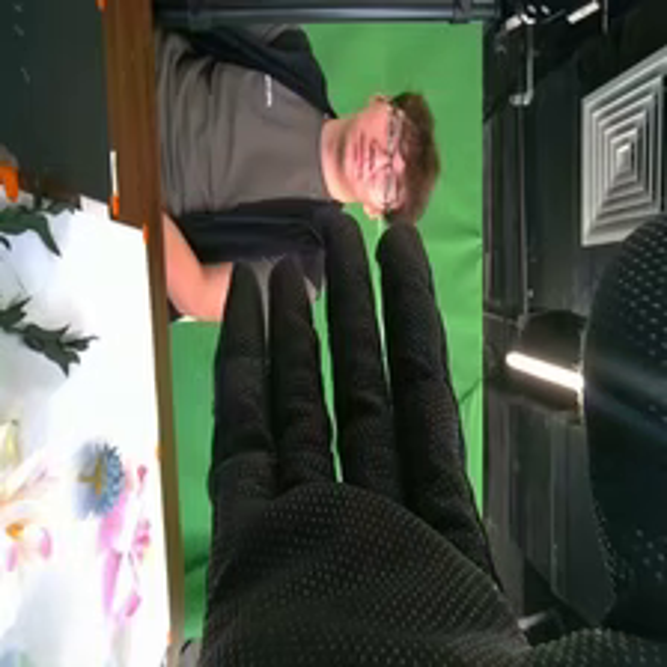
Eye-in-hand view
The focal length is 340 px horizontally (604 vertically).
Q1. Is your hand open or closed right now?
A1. My hand is open, with its fingers extended.

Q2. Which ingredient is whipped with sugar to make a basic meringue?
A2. Egg whites

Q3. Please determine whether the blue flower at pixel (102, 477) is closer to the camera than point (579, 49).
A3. Yes.

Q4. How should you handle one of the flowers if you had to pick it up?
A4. Hold it lightly by the stem so that the petals don't get crushed.

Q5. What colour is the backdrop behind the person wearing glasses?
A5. Bright green

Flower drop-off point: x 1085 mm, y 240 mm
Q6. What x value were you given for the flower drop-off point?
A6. The x value for the flower drop-off point is 1085 mm.

